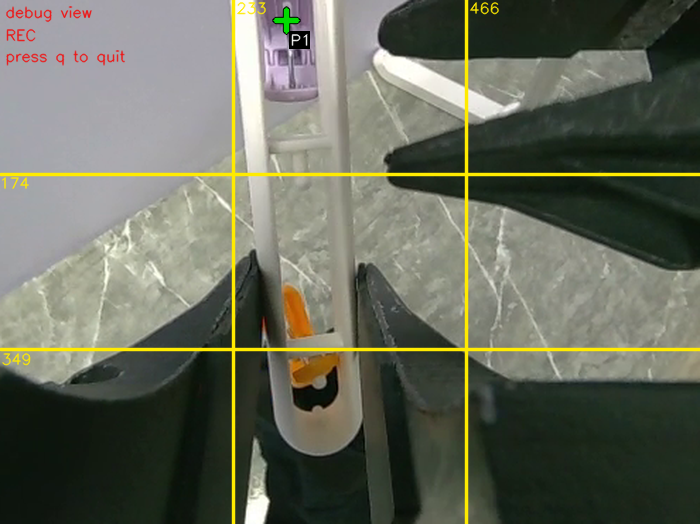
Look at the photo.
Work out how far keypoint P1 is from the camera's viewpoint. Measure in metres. about 0.124 m
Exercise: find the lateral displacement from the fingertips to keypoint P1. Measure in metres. left by 0.006 m
